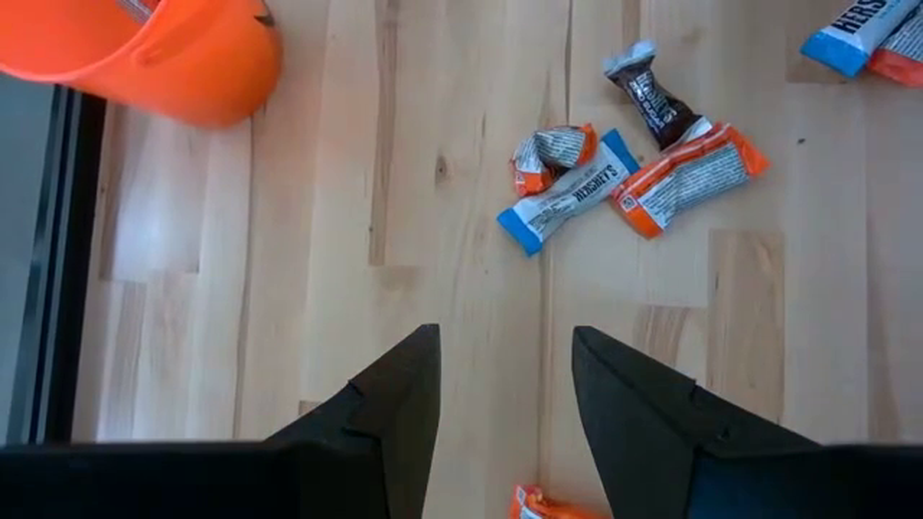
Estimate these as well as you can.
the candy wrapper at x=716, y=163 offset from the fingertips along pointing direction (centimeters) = 18.2
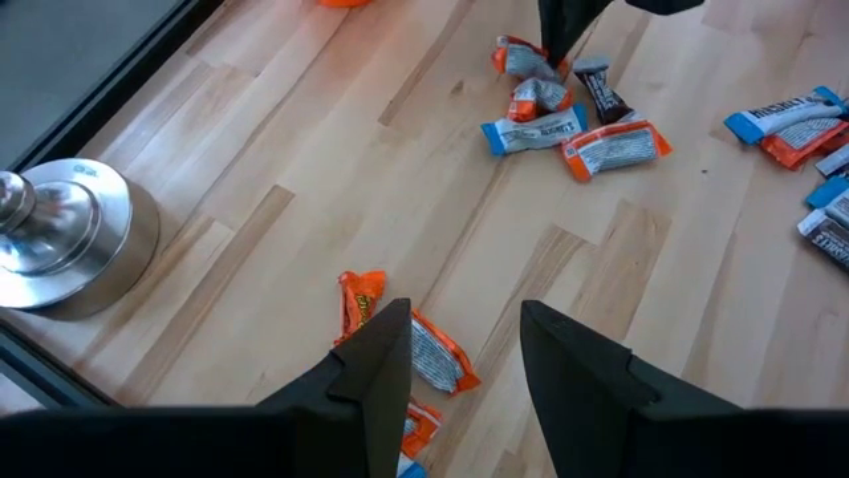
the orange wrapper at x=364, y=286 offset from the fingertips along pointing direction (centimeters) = 19.1
